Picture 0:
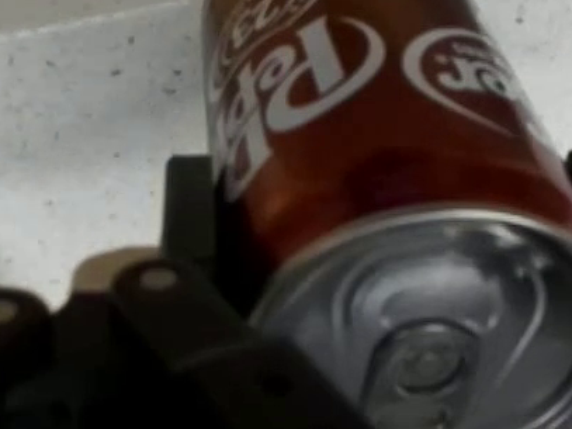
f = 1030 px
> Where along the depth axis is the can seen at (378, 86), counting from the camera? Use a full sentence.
The range from the camera to the can seen at (378, 86) is 5.9 inches.
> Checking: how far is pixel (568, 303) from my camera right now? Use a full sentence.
Pixel (568, 303) sits 5.7 inches from the camera.
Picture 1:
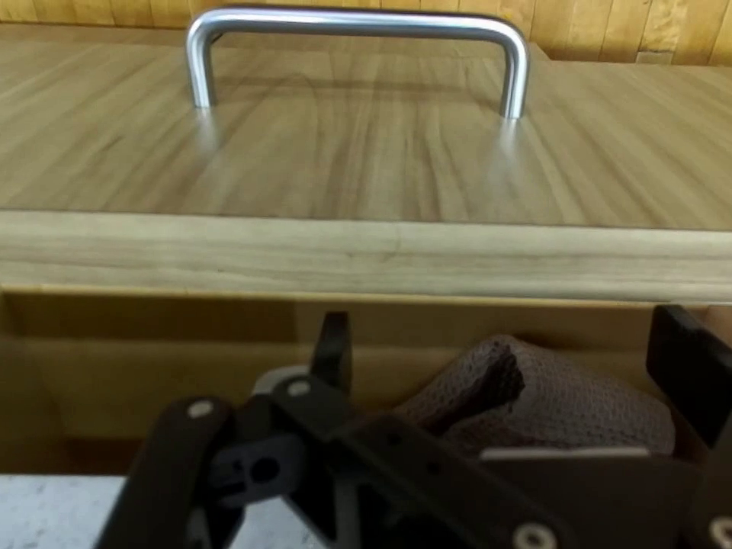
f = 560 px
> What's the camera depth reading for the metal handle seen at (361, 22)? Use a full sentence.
Along the camera's viewing axis, the metal handle seen at (361, 22) is 6.5 inches out.
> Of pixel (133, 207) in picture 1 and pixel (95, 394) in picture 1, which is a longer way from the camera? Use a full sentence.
Comparing how far pixel (133, 207) in picture 1 and pixel (95, 394) in picture 1 are from the camera, the farther is pixel (95, 394) in picture 1.
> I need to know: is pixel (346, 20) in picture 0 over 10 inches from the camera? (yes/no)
No
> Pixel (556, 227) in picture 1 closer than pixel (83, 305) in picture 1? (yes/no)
Yes
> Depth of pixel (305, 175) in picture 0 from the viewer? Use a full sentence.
Seen from the camera, pixel (305, 175) in picture 0 lies at a depth of 5.6 inches.
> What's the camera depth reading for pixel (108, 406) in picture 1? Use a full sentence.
The camera sees pixel (108, 406) in picture 1 at a depth of 12.2 inches.
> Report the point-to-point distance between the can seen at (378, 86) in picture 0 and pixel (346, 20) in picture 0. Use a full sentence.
The estimated distance from pixel (346, 20) in picture 0 to the can seen at (378, 86) in picture 0 is 0.7 inches.
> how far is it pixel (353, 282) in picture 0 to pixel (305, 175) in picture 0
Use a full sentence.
Measured in 3D, the distance from pixel (353, 282) in picture 0 to pixel (305, 175) in picture 0 is 0.6 inches.
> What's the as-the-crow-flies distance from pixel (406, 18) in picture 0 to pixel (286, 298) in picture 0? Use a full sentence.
Pixel (406, 18) in picture 0 and pixel (286, 298) in picture 0 sit about 2.1 inches from each other.
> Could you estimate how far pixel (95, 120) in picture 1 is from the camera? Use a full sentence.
Measured from the camera, pixel (95, 120) in picture 1 is 6.6 inches away.
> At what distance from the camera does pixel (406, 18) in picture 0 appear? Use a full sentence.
The distance between the lens and pixel (406, 18) in picture 0 is 6.5 inches.
